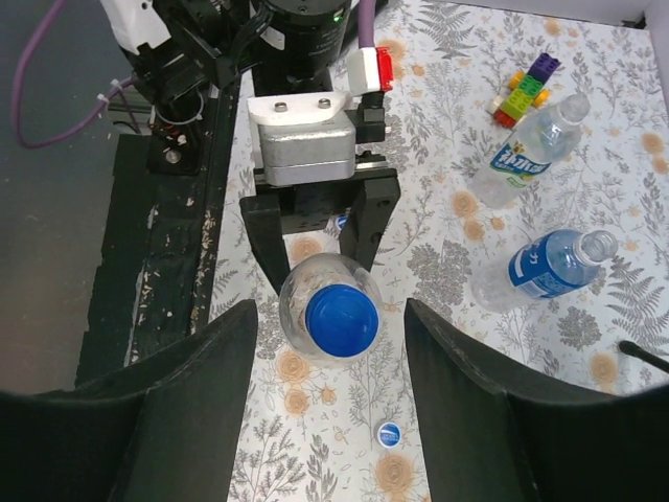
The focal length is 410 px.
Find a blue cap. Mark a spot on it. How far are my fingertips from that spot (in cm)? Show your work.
Where the fingertips would meet: at (331, 308), depth ≈ 14.9 cm
Blue cap: at (340, 316), depth ≈ 17.2 cm
Ahead = object depth - fingertip depth = 17.2 - 14.9 = 2.3 cm
Right of the fingertips ≈ 0.4 cm
Down from the fingertips ≈ 0.6 cm
Total distance = √(ahead² + right² + down²) = √(2.3² + 0.4² + 0.6²) = 2.4 cm
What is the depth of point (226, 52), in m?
0.277
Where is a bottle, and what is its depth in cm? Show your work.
Position in the image: (547, 136)
Edges: (516, 129), (548, 168)
Size in the image = √((548 - 516)² + (168 - 129)²) = 50 px
Actual size ≈ 5.7 cm
Distance = focal length · actual size / size in the image = 410 · 5.7 / 50 = 46.7 cm
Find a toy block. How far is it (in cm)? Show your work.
Position in the image: (541, 68)
Edges: (535, 77), (551, 58)
Size in the image = √((551 - 535)² + (77 - 58)²) = 25 px
Actual size ≈ 3.4 cm
Distance = focal length · actual size / size in the image = 410 · 3.4 / 25 = 55.8 cm
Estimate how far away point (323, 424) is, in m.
0.487
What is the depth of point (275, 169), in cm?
18.0
